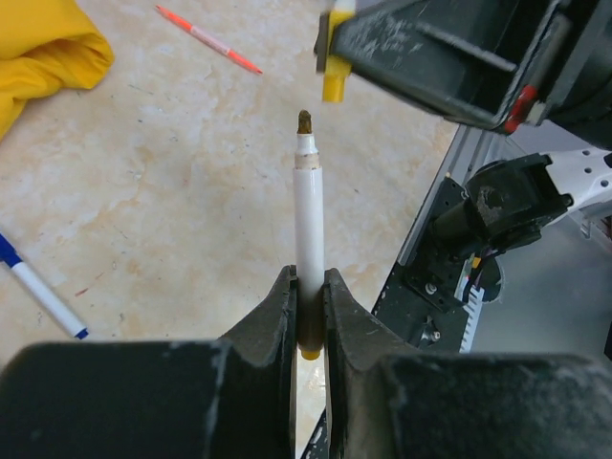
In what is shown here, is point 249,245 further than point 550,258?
No

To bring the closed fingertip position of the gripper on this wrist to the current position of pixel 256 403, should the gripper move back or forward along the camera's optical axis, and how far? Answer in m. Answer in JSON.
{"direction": "back", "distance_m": 0.097}

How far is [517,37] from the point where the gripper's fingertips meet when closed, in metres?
0.13

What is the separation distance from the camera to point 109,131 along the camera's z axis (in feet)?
1.13

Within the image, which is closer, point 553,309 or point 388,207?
point 388,207

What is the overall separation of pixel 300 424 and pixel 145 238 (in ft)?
0.69

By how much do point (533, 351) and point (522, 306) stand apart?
0.197 ft

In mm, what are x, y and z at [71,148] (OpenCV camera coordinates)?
(-210, -71, 323)

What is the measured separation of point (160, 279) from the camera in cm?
31.5

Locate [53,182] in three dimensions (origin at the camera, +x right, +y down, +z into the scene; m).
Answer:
(-0.214, -0.040, 0.306)

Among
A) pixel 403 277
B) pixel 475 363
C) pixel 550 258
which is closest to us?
pixel 475 363

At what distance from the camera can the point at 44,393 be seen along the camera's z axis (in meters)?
0.03

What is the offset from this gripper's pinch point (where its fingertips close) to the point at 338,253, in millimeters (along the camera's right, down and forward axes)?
(30, 7, 259)

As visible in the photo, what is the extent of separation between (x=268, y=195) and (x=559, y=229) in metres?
0.53

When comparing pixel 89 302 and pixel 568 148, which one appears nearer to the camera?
pixel 89 302

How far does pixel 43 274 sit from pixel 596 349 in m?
0.69

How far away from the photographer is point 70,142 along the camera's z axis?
1.067ft

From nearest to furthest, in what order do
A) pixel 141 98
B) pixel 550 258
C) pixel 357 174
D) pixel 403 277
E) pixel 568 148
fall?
pixel 141 98 < pixel 403 277 < pixel 357 174 < pixel 550 258 < pixel 568 148

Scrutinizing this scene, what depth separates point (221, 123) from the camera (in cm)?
40.5

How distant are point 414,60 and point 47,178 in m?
0.30

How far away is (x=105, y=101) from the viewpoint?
355mm

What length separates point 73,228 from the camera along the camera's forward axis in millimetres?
300

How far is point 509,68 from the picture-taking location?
153mm

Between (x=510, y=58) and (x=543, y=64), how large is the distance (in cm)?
1.4

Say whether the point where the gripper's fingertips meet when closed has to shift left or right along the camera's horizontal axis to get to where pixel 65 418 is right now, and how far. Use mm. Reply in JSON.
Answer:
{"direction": "left", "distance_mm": 22}

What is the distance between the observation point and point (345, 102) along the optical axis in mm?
513

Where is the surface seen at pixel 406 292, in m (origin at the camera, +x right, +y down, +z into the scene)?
(0.110, 0.071, 0.427)
